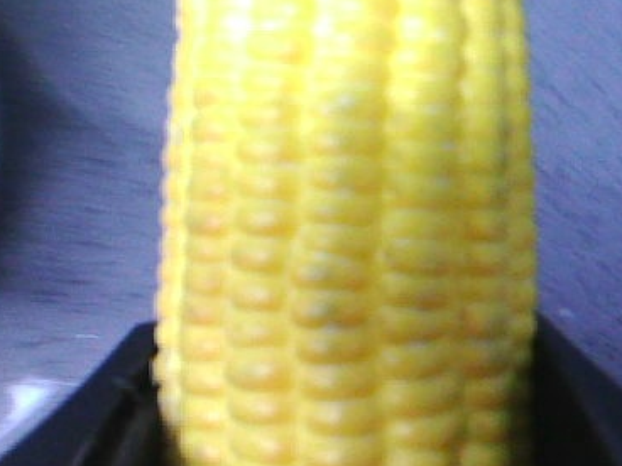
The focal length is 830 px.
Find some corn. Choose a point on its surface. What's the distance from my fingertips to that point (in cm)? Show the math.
Where the fingertips would meet: pixel (343, 380), depth ≈ 11.7 cm
Corn: pixel (349, 265), depth ≈ 8.2 cm
Ahead = object depth − fingertip depth = 8.2 − 11.7 = -3.5 cm
Right of the fingertips ≈ 0.0 cm
Down from the fingertips ≈ -2.1 cm
Distance = √(ahead² + right² + down²) = √((-3.5)² + 0.0² + (-2.1)²) = 4.1 cm
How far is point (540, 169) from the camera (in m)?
0.324
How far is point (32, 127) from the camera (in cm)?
33.3
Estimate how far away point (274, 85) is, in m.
0.084
